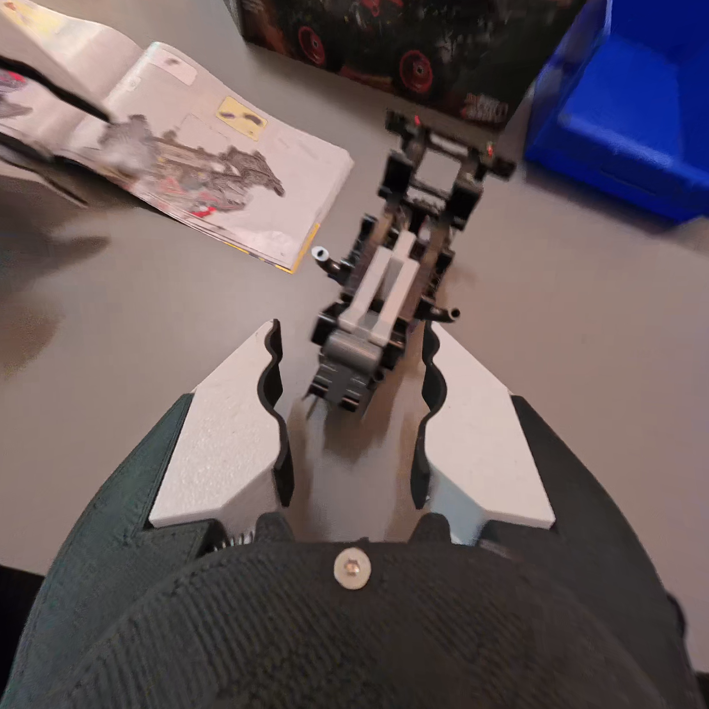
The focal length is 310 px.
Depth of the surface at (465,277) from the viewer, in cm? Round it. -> 27 cm
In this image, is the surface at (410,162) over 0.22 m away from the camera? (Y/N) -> N
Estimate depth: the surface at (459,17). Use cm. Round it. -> 24 cm
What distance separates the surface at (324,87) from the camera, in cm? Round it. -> 29 cm
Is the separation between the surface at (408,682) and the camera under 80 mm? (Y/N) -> Y
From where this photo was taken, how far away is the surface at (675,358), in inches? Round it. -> 11 in
